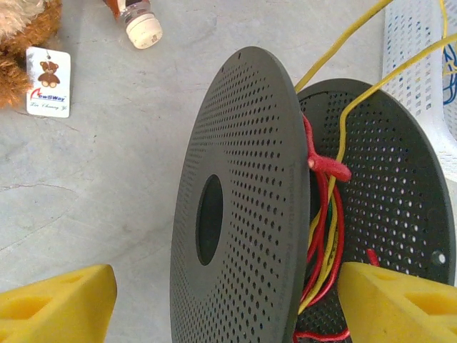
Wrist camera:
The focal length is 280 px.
If I push the bottle at pixel (x=139, y=25) from its left side, will it move away from the centre or toward the centre of the photo? toward the centre
Would nudging the spool at pixel (x=243, y=214) rightward in the camera's view give it more room from the plush toy at pixel (x=21, y=28)? yes
Someone says the plush toy at pixel (x=21, y=28) is nearer to the camera than the spool at pixel (x=243, y=214). Are they right? no
A curtain drawn sideways across the camera's view hides the bottle at pixel (x=139, y=25) sooner than the plush toy at pixel (x=21, y=28). Was it drawn from the left or right? right
